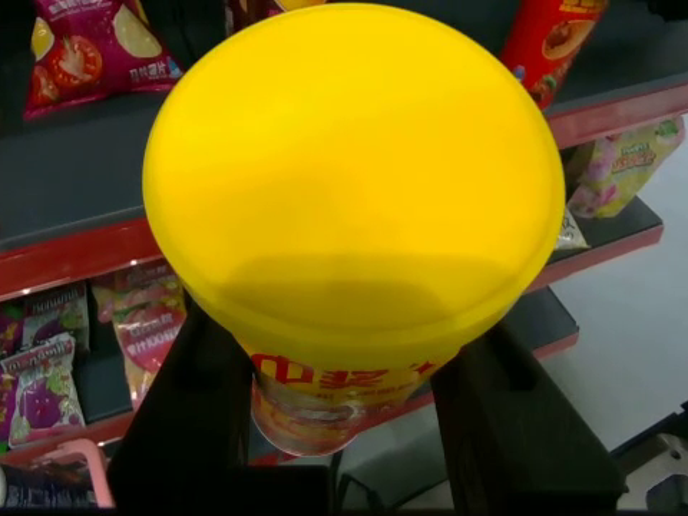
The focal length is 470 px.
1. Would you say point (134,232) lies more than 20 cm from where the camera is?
yes
